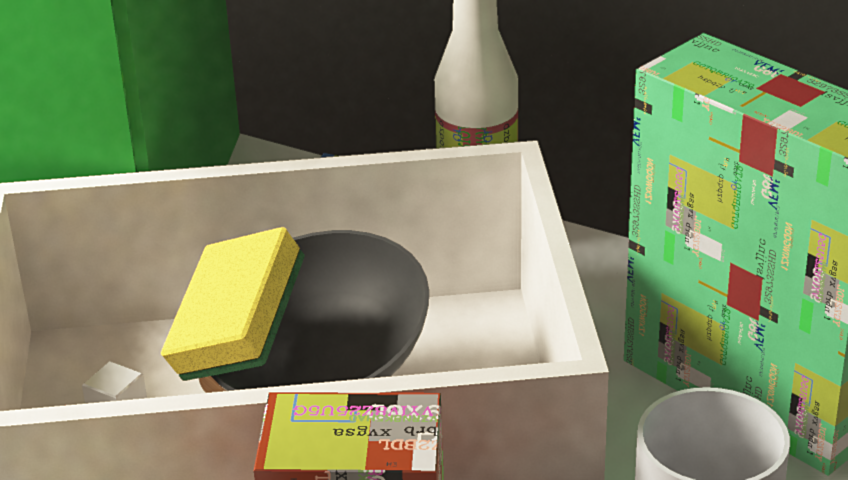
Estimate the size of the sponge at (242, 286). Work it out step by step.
True size: about 10.4 cm
Endpoints: (205, 376), (266, 231)
Size in pixels = sqrt((266 - 205)^2 + (376 - 231)^2) = 157 px
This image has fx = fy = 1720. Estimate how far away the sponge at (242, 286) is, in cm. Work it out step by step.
Distance from the camera = focal length * true size / size in pixels = 1720 * 10.4 / 157 = 113.9 cm
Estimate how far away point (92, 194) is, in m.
1.171
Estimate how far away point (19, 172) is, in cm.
119.4
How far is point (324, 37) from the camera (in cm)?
169.6
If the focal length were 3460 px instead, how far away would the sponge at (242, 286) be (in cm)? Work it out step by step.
Distance from the camera = focal length * true size / size in pixels = 3460 * 10.4 / 157 = 229.2 cm
